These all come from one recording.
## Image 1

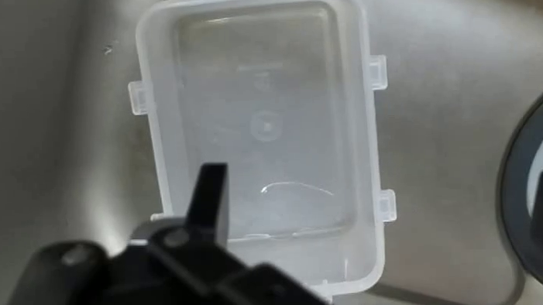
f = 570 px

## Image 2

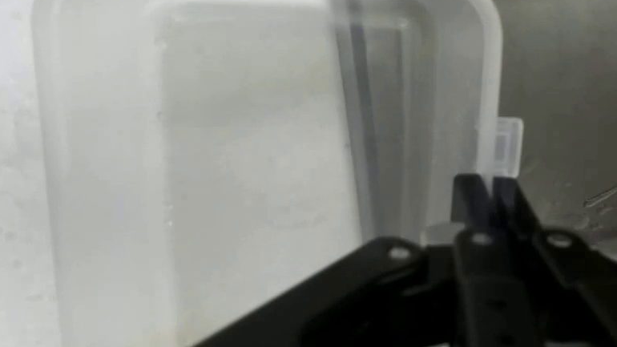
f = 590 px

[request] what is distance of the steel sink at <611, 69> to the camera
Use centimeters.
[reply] 43.5 centimeters.
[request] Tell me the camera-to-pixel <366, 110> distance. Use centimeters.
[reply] 23.3 centimeters.
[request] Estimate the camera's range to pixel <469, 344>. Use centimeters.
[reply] 8.6 centimeters.
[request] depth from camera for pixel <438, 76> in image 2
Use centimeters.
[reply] 21.9 centimeters.
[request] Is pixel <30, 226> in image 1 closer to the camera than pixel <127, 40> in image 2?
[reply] No.
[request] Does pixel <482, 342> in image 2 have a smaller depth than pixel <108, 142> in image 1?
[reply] Yes.
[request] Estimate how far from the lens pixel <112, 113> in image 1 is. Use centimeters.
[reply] 37.6 centimeters.
